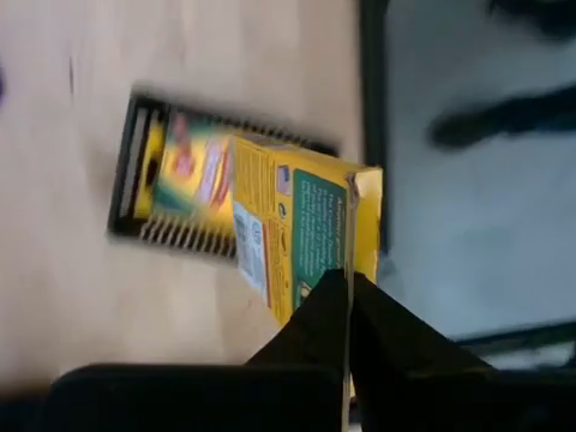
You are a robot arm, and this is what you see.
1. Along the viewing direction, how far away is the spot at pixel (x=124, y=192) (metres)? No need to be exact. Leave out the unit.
0.32
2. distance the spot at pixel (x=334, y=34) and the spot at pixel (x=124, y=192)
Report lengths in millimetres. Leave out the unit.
216
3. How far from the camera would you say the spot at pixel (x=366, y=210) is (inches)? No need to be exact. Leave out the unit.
4
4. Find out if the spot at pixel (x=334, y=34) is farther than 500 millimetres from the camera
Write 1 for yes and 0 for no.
0
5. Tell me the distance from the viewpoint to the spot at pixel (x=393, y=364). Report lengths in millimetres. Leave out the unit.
61
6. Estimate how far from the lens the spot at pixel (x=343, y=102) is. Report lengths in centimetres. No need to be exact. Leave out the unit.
33
